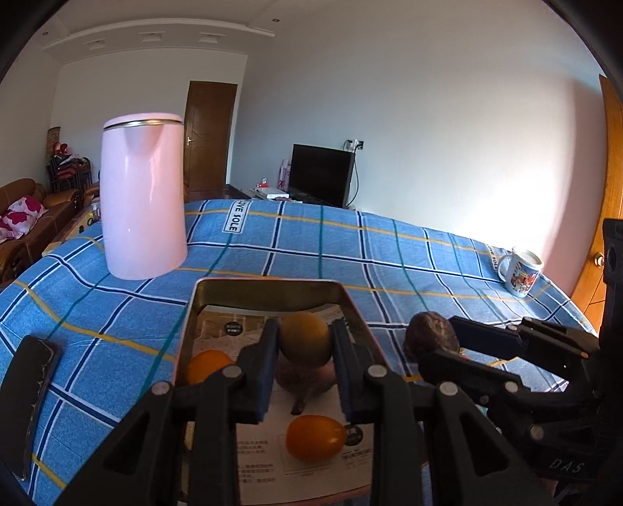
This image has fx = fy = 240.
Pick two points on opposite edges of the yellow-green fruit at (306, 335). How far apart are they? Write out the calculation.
Actual size ≈ 2.6 cm
Endpoints: (305, 366), (307, 312)
Size in the image = sqrt((307 - 305)^2 + (366 - 312)^2) = 54 px
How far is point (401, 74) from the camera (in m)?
1.139
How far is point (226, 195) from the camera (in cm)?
385.7
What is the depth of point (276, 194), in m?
2.164
